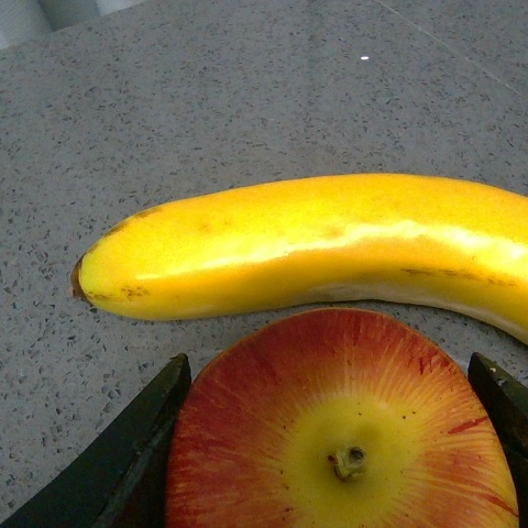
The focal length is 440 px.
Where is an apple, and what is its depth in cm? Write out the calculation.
Location: (340, 433)
Endpoints: (178, 418), (487, 418)
Size in the image = 487 - 178 = 309 px
Real size ~ 5.1 cm
Distance = focal length * real size / size in the image = 440 * 5.1 / 309 = 7.3 cm
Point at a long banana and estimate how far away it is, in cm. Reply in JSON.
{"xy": [370, 248], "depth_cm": 12.9}
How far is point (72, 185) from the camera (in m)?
0.188
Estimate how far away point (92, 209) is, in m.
0.181
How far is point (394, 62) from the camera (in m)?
0.234
